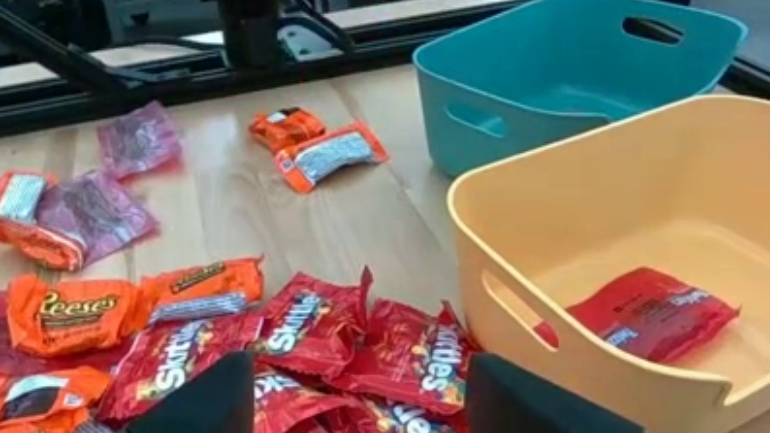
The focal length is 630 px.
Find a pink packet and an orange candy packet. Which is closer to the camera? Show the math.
Pink packet: pixel (138, 140), depth ≈ 53.1 cm
Orange candy packet: pixel (70, 317), depth ≈ 34.2 cm
Comparison: 34.2 < 53.1
Answer: orange candy packet
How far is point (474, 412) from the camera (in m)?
0.101
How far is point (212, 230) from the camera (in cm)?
42.5
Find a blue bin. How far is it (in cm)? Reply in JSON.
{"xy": [544, 72], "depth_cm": 52.0}
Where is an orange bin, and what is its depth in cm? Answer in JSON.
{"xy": [724, 191], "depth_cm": 35.7}
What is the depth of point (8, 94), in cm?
59.1
